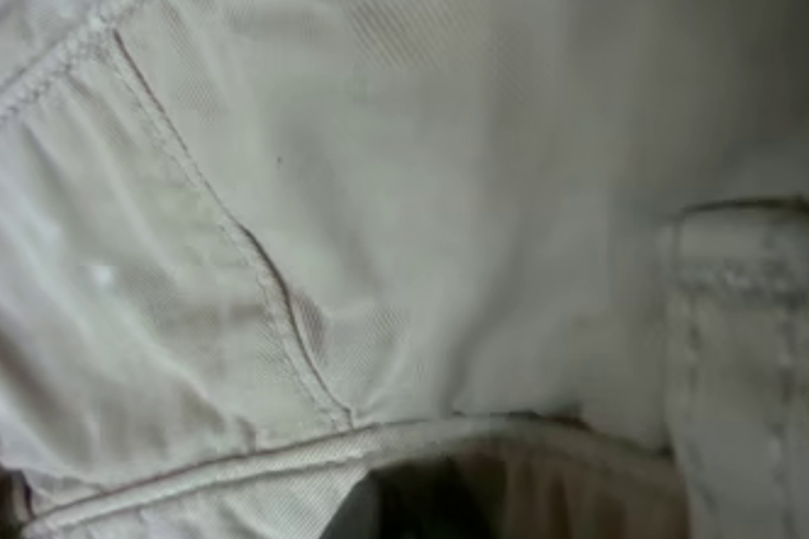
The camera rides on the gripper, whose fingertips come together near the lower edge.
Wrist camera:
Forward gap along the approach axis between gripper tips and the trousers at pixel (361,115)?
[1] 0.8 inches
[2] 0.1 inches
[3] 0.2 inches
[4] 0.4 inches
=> 1
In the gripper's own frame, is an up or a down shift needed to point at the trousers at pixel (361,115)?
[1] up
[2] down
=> 1
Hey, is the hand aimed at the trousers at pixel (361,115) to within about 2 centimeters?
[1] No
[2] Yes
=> 1
